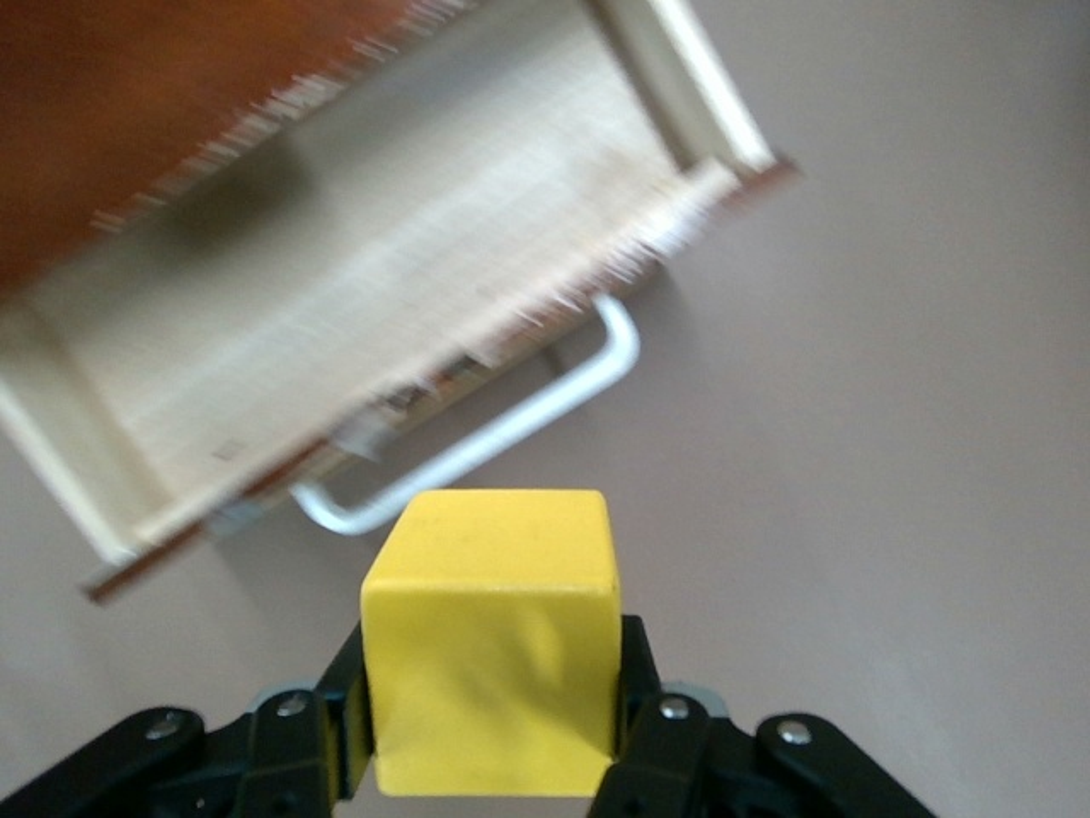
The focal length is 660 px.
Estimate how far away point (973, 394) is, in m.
0.443
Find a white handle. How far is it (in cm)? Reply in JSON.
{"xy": [619, 353], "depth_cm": 29.2}
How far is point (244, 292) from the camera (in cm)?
31.6
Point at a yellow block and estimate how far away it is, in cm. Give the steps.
Pixel: (489, 604)
Endpoints: (365, 643), (619, 643)
Apparent span = 619 - 365 = 254 px
Real span ~ 5.0 cm
Depth = focal length * real span / apparent span = 660 * 5.0 / 254 = 13.0 cm
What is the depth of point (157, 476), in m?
0.324
